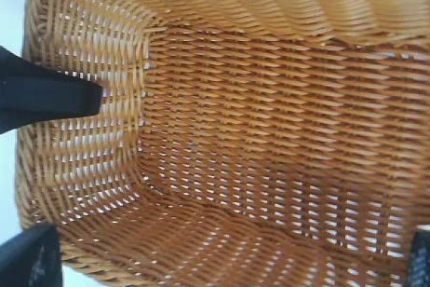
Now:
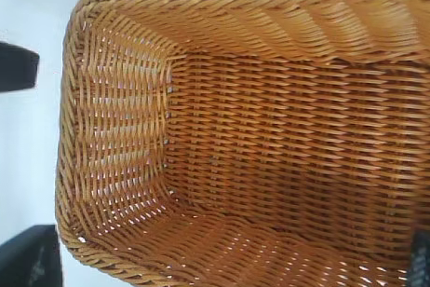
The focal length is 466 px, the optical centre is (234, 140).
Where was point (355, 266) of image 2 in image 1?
[343, 270]
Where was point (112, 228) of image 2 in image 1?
[77, 217]
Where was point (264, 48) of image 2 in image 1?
[252, 24]
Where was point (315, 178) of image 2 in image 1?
[302, 171]
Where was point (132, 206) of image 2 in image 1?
[102, 193]
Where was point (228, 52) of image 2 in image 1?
[212, 26]
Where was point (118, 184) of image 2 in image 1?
[87, 168]
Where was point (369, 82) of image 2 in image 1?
[368, 67]
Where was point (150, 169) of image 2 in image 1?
[123, 152]
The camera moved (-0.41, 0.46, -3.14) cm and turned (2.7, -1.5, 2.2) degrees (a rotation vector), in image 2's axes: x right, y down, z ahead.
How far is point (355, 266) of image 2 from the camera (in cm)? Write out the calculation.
Match in image 1: (343, 270)
Lens distortion: small
With the camera's turn undone = (343, 270) rotated by (-2.7, 1.5, -2.2) degrees = (363, 290)
Parallax in y = 290 - 266 = 24 px
Pixels from centre = 290 - 140 = 150 px
Depth = (focal length * move down - pixels from centre * move ahead) / parallax = (466 * 0.46 - 150 * (-3.14)) / 24 = (214.36 - (-471)) / 24 = 685.36 / 24 = 28.6 cm
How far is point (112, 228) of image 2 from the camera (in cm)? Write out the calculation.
Match in image 1: (77, 217)
Lens distortion: small
With the camera's turn undone = (77, 217) rotated by (-2.7, 1.5, -2.2) degrees = (93, 245)
Parallax in x = 93 - 112 = -19 px
Pixels from centre = 93 - 234 = -141 px
Depth = (focal length * move right - pixels from centre * move ahead) / parallax = (466 * (-0.41) - (-141) * (-3.14)) / (-19) = (-191.06 - 442.74) / (-19) = -633.8 / (-19) = 33.4 cm
